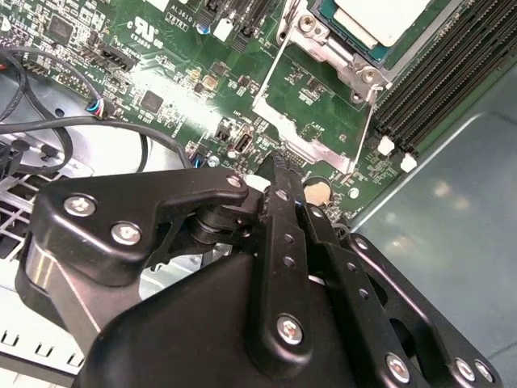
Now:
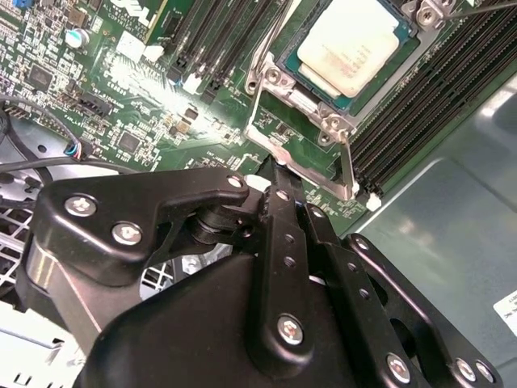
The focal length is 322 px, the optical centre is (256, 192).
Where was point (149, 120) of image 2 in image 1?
[173, 77]
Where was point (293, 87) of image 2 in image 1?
[327, 37]
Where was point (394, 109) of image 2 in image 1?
[432, 61]
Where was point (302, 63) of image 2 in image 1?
[338, 8]
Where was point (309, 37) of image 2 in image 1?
out of view
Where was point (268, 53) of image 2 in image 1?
[301, 1]
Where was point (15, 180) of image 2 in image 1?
[31, 148]
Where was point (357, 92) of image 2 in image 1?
[395, 41]
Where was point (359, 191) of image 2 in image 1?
[394, 151]
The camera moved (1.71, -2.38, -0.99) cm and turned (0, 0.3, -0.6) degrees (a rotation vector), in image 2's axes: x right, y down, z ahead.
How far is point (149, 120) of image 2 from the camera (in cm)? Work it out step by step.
In image 1: (173, 77)
Lens distortion: small
Without the rotation = (173, 77) rotated by (0, -0.3, 0.6) degrees = (172, 76)
Parallax in y = 76 - 120 = -44 px
Pixels from centre = 76 - 192 = -116 px
Depth = (focal length × move down - pixels from centre × move ahead) / parallax = (322 × (-2.38) - (-116) × (-0.99)) / (-44) = (-766.36 - 114.84) / (-44) = -881.2 / (-44) = 20.0 cm
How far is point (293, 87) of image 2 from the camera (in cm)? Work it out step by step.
In image 1: (327, 37)
Lens distortion: small
Without the rotation = (327, 37) rotated by (0, -0.3, 0.6) degrees = (327, 38)
Parallax in y = 38 - 87 = -49 px
Pixels from centre = 38 - 192 = -154 px
Depth = (focal length × move down - pixels from centre × move ahead) / parallax = (322 × (-2.38) - (-154) × (-0.99)) / (-49) = (-766.36 - 152.46) / (-49) = -918.82 / (-49) = 18.8 cm
